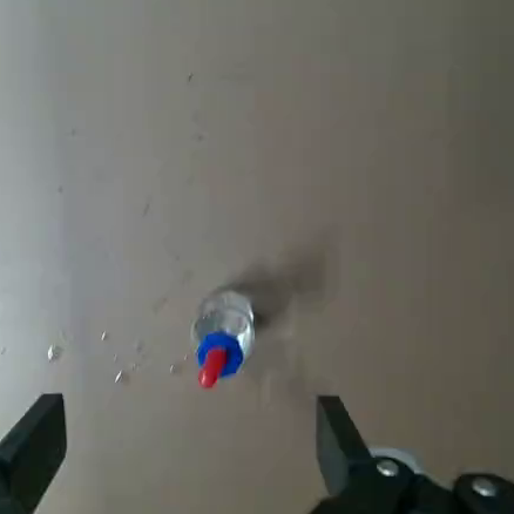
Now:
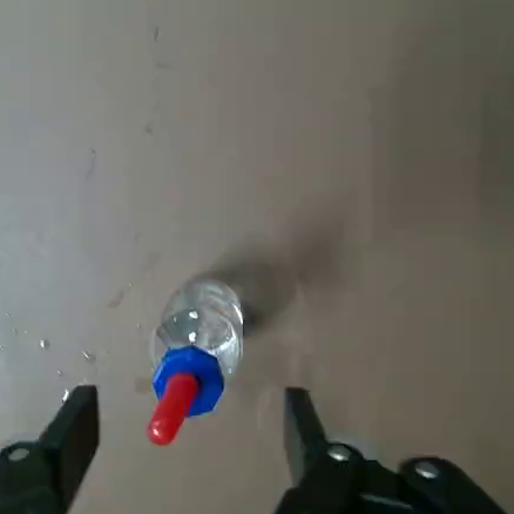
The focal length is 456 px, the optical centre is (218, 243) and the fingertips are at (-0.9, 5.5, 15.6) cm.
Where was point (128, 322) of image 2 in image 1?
[168, 320]
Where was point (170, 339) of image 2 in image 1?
[203, 330]
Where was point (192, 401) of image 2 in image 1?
[223, 365]
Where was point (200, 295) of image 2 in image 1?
[224, 300]
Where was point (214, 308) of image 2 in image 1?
[234, 309]
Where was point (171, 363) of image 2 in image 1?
[209, 340]
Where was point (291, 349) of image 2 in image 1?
[288, 342]
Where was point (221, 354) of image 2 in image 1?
[240, 340]
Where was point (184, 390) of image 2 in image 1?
[219, 356]
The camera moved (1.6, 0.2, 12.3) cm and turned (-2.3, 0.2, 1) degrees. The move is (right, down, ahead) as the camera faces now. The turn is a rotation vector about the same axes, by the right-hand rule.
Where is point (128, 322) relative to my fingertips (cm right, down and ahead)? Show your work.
In image 1: (168, 320)
Lens distortion: small
Without the rotation = (168, 320) rotated by (2.3, -0.2, -1) degrees = (168, 302)
Shift in x = 168 - 128 = 40 px
Pixels from centre = 168 - 218 = -50 px
Depth = (focal length * move right - pixels from centre * move ahead) / shift = (456 * 1.6 - (-50) * 12.3) / 40 = (729.6 - (-615)) / 40 = 1344.6 / 40 = 33.6 cm
Right of the camera = (x - centre x) * depth / focal length = (128 - 218) * 33.6 / 456 = -6.6 cm
Down from the camera = (y - centre y) * depth / focal length = (322 - 243) * 33.6 / 456 = 5.8 cm
Offset = (right, down, depth) - fingertips = (-6.6, 5.8, 33.6) - (-0.9, 5.5, 15.6) = (-5.7, 0.3, 18.0) cm
Would the fingertips close on that exact spot? no
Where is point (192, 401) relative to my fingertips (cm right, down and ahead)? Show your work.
In image 1: (223, 365)
Lens distortion: small
Without the rotation = (223, 365) rotated by (2.3, -0.2, -1) degrees = (223, 345)
Shift in y = 345 - 401 = -56 px
Pixels from centre = 345 - 243 = 102 px
Depth = (focal length * move down - pixels from centre * move ahead) / shift = (456 * 0.2 - 102 * 12.3) / (-56) = (91.2 - 1254.6) / (-56) = -1163.4 / (-56) = 20.8 cm
Right of the camera = (x - centre x) * depth / focal length = (192 - 218) * 20.8 / 456 = -1.2 cm
Down from the camera = (y - centre y) * depth / focal length = (401 - 243) * 20.8 / 456 = 7.2 cm
Offset = (right, down, depth) - fingertips = (-1.2, 7.2, 20.8) - (-0.9, 5.5, 15.6) = (-0.3, 1.7, 5.2) cm
Would the fingertips close on that exact spot? no
